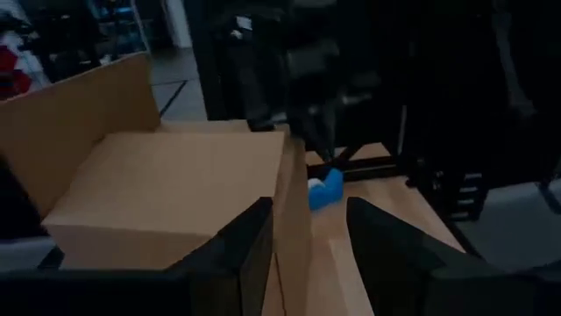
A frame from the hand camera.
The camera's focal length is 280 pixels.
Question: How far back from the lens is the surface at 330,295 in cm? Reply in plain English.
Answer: The surface at 330,295 lies at roughly 49.0 centimetres from the camera.

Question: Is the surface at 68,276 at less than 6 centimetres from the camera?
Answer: yep

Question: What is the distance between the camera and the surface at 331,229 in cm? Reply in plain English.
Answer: Measured from the camera, the surface at 331,229 is 62.3 centimetres away.

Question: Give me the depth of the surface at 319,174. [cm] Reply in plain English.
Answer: The surface at 319,174 appears at a camera distance of 75.2 centimetres.

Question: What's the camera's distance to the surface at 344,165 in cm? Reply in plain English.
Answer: Relative to the camera, the surface at 344,165 sits at a depth of 81.0 centimetres.

